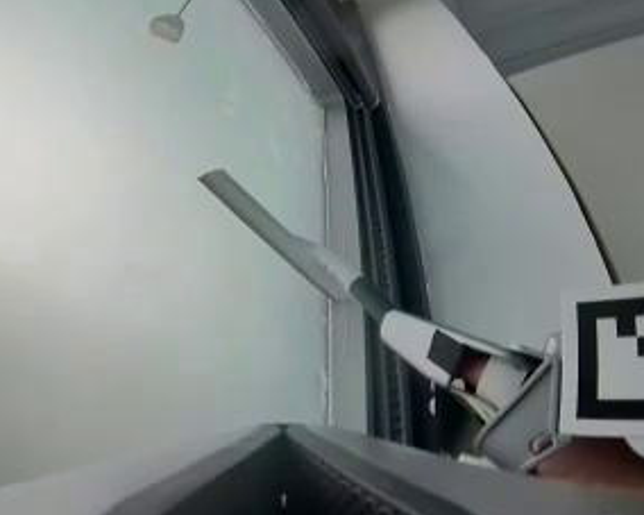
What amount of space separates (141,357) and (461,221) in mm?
466

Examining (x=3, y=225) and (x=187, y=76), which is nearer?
(x=3, y=225)

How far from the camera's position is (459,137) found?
575 mm

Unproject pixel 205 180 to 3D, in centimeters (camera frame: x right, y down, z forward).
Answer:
(-9.6, -6.4, 26.9)

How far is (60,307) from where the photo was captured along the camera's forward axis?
0.145m

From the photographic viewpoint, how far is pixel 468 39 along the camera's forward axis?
0.684 metres

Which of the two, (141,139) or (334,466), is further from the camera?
(141,139)

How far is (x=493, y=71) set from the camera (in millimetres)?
603

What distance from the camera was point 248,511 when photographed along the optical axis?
0.080m

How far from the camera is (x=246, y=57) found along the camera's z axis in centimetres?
41.6

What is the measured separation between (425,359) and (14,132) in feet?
0.865

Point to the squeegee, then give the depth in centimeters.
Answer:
(291, 246), 31.1 centimeters

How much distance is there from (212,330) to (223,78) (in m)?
0.283

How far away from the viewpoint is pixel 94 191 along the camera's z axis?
180 millimetres

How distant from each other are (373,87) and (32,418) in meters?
0.680

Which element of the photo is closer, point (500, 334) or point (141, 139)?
point (141, 139)

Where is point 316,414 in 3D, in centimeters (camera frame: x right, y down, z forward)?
(-0.4, 16.7, 34.6)

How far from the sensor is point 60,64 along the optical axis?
17.0 centimetres
